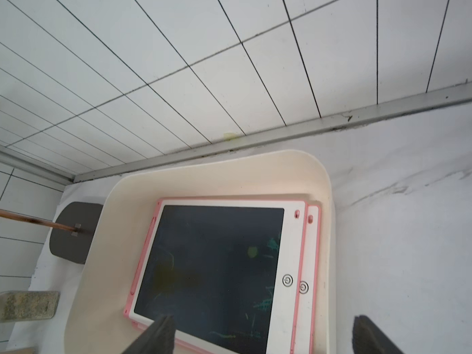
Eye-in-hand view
The writing tablet at [218, 269]: left or right of the hand?
=> Left, no doubt.
How far forward, along the gripper's axis, is the writing tablet at [218, 269] from the tips of the jaws? I need it in mm.
=> 175 mm or so.
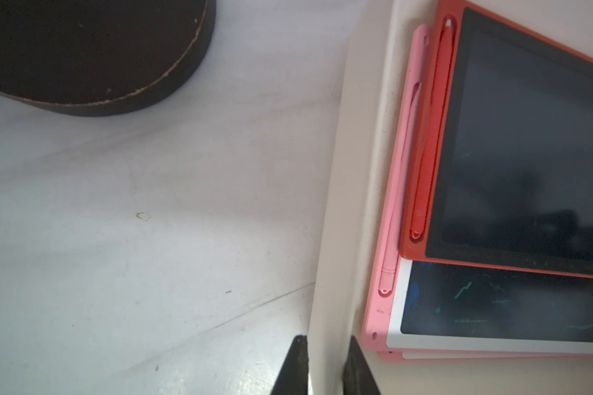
The red tablet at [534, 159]: left or right of the hand?
=> Right, no doubt.
How far forward, along the gripper's axis, is the red tablet from the tips of the jaws? I need it in mm.
=> 85 mm or so.
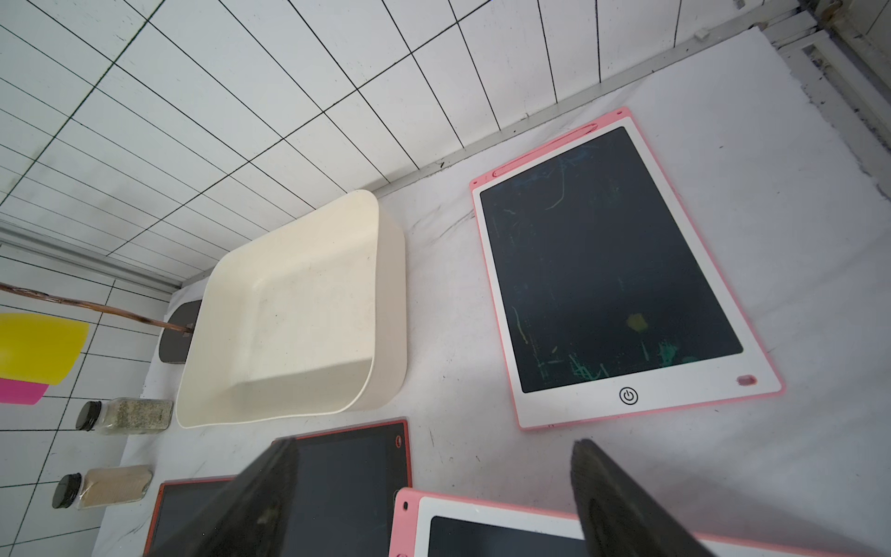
The pink-framed writing tablet at [626, 331]: left or right of the hand?
=> Right, no doubt.
How far forward, along the gripper's axis, is the pink-framed writing tablet at [626, 331] from the tips of the jaws? I need it in mm.
=> 162 mm or so.
